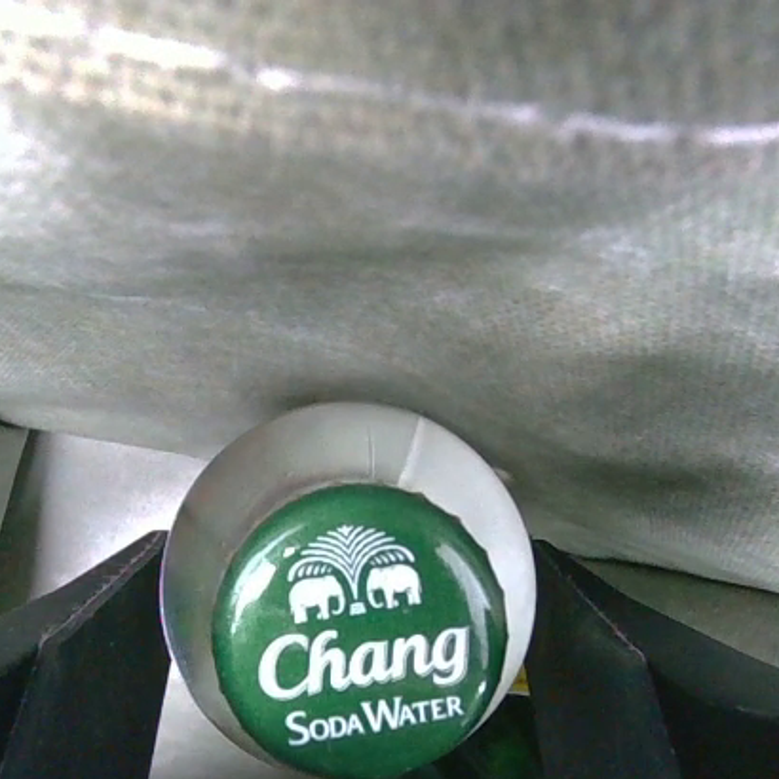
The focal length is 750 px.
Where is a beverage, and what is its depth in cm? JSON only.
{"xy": [350, 561], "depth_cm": 9.0}
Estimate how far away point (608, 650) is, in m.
0.092
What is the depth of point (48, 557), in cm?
27.9
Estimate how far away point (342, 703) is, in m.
0.092
